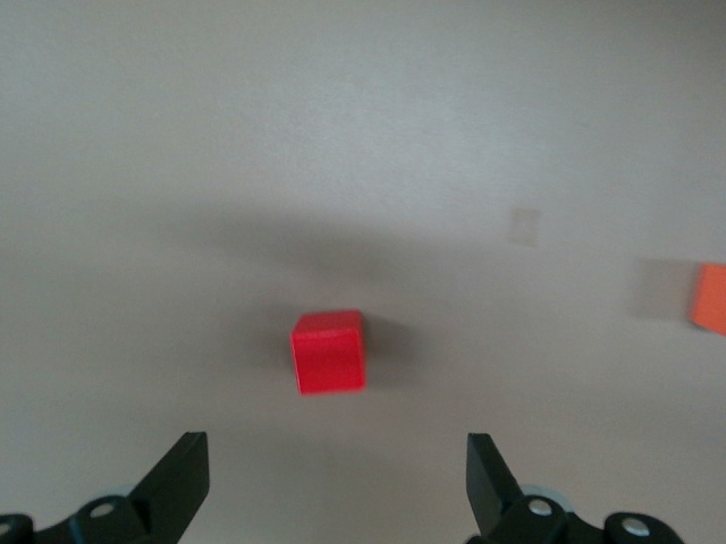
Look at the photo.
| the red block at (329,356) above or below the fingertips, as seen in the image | above |
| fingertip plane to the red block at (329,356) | 5.7 inches |
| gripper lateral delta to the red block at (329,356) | 0.6 inches left |
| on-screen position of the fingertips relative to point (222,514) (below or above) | above |
